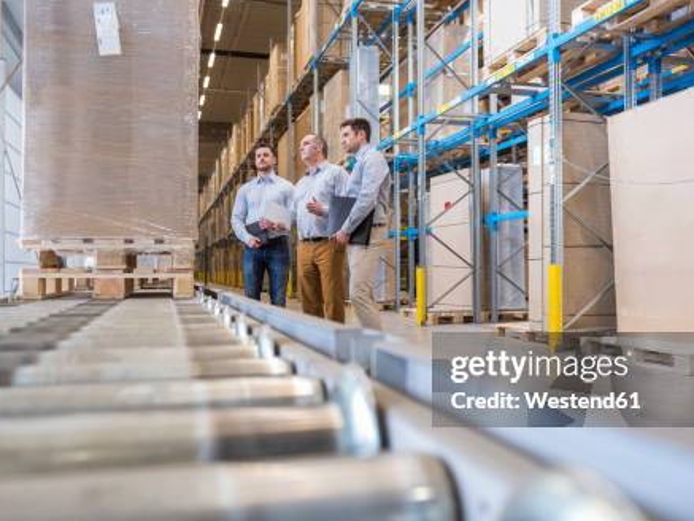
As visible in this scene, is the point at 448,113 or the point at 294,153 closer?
the point at 448,113

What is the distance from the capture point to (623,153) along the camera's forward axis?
4220 mm

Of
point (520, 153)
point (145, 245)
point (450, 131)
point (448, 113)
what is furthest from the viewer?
point (520, 153)

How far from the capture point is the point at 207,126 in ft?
83.3

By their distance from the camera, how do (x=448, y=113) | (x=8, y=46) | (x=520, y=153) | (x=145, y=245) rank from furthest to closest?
(x=8, y=46) > (x=520, y=153) > (x=448, y=113) > (x=145, y=245)

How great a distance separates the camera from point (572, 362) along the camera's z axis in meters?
4.15

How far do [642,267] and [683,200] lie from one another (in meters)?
0.52

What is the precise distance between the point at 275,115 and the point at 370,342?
1011cm

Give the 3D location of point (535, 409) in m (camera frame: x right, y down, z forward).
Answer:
(0.42, 0.33, 1.36)

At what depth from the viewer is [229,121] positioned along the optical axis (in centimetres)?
2468

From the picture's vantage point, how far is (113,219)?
12.0ft

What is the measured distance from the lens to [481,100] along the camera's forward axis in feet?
25.4

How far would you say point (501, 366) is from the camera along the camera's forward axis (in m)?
1.97

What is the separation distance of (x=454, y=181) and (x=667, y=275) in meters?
3.49

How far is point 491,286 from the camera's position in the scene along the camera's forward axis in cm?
699

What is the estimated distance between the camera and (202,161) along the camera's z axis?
2839cm

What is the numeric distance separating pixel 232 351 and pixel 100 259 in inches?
108

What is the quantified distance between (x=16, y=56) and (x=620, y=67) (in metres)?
11.4

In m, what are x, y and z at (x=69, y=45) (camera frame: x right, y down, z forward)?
(-1.60, -1.24, 3.60)

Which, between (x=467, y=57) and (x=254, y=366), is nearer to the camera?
(x=254, y=366)

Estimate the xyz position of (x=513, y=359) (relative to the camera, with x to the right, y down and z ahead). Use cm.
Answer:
(63, 37, 233)

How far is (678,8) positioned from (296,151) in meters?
6.80

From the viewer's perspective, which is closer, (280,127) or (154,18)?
(154,18)
